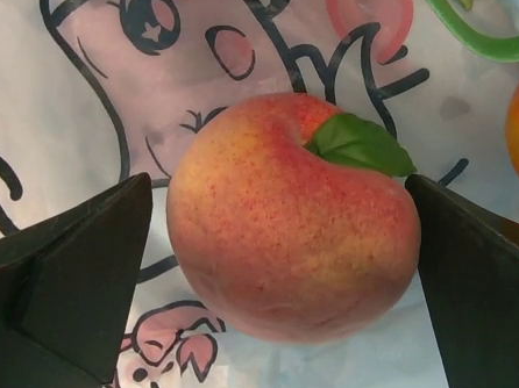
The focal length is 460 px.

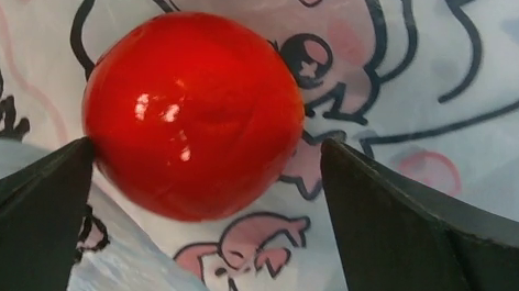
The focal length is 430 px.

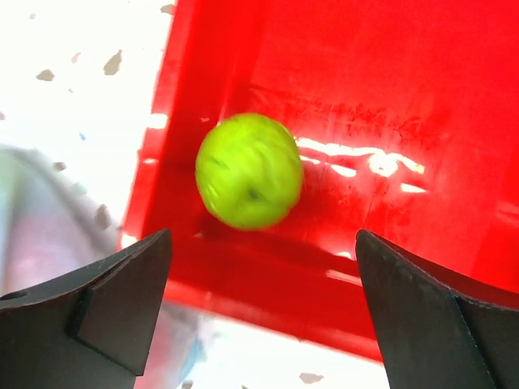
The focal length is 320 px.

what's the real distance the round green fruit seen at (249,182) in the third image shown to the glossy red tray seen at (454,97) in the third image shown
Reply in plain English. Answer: In the real scene, the round green fruit seen at (249,182) in the third image shown and the glossy red tray seen at (454,97) in the third image shown are separated by 16.3 cm, point to point.
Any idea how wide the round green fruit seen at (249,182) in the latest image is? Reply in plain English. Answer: Width-wise, the round green fruit seen at (249,182) in the latest image comes in at 6.4 cm.
